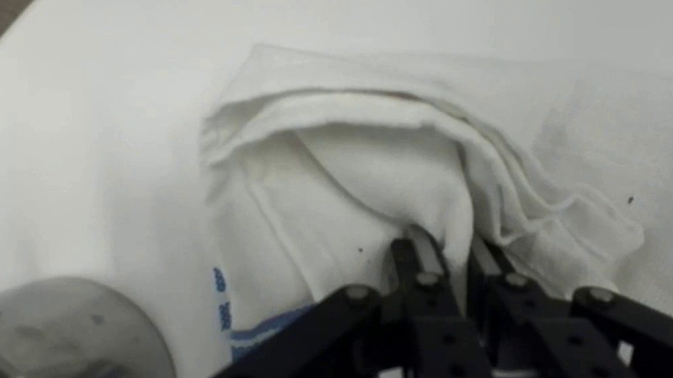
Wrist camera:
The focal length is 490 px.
Q: Camera distance of point (349,23)?
A: 18.0 centimetres
Q: Does this frame include the towel?
A: yes
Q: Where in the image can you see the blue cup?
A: I can't find the blue cup in this picture.
Q: I'm checking: point (294,287) further than 40 centimetres from the camera?
A: no
